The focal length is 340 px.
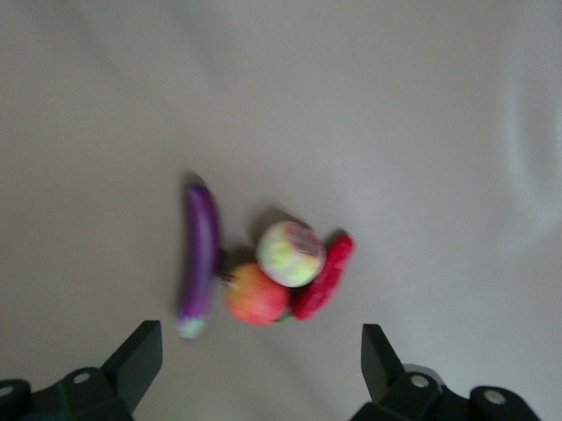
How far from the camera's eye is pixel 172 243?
0.428 m

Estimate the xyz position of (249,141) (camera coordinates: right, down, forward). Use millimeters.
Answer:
(-38, -82, 383)

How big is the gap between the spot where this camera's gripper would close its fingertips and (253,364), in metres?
0.400

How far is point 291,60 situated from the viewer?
351 millimetres

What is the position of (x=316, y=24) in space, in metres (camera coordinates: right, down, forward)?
(0.033, -0.190, 0.339)

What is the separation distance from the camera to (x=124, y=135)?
0.368m

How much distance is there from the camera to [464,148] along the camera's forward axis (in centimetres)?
40.6

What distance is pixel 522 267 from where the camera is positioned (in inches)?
19.26

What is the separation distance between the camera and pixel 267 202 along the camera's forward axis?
0.416 metres

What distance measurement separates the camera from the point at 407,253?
0.463m

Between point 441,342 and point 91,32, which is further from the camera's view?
point 441,342

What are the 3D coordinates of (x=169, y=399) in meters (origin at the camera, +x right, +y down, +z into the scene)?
(-0.184, 0.298, 0.542)

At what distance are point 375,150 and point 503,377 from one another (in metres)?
0.493

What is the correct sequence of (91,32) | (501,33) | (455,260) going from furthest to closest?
1. (455,260)
2. (501,33)
3. (91,32)

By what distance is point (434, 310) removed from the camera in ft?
1.676

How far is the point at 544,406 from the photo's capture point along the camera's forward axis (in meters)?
0.636

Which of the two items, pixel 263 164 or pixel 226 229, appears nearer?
pixel 263 164

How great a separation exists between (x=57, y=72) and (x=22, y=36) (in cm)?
3.9

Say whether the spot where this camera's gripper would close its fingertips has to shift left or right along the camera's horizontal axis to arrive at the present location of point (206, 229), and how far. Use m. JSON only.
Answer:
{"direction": "left", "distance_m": 0.075}

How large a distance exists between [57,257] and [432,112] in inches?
19.08

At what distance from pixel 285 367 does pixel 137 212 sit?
32.8 cm

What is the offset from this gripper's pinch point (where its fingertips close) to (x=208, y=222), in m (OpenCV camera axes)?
(-0.072, -0.053, 0.211)

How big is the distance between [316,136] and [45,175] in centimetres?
30.9

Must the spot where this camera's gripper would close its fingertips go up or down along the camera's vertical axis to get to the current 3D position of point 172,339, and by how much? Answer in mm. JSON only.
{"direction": "down", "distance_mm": 120}

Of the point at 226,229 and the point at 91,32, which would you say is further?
the point at 226,229

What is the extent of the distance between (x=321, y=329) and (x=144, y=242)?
280 mm

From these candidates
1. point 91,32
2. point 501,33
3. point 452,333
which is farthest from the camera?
point 452,333
